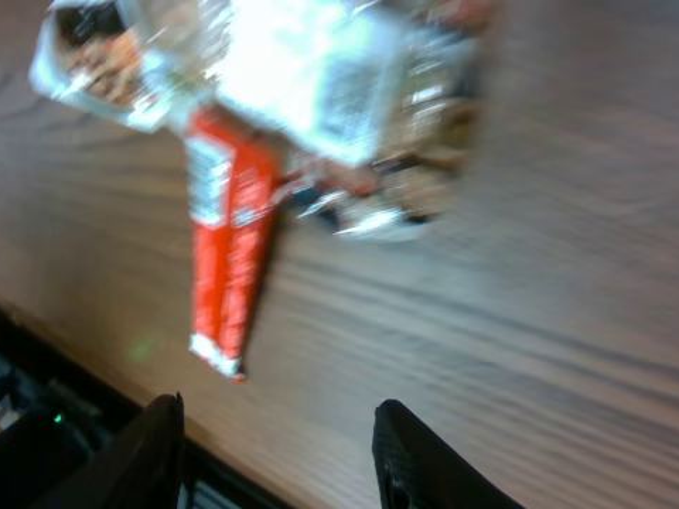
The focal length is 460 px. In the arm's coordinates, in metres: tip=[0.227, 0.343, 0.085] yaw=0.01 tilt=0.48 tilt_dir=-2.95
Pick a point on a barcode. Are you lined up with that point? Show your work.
Barcode: pixel (210, 157)
Where the gripper would land: (400, 238)
Offset right in the image ≈ -0.059 m
Offset up in the image ≈ 0.031 m
Image right, in the arm's axes = (cos(yaw), sin(yaw)) = (cos(0.01), sin(0.01)) = (1.000, 0.010)
Image up, in the arm's axes = (-sin(yaw), cos(yaw)) = (-0.010, 1.000)
Move = offset right * image right + offset up * image up = -0.059 * (1.000, 0.010) + 0.031 * (-0.010, 1.000) = (-0.059, 0.030) m
Goal = tip + move = (0.227, 0.343) + (-0.059, 0.030) = (0.168, 0.373) m
Length of the move = sqrt((-0.059)^2 + 0.030^2) = 0.066 m
Lined up (within 0.02 m)? 0.066 >= 0.02, so no
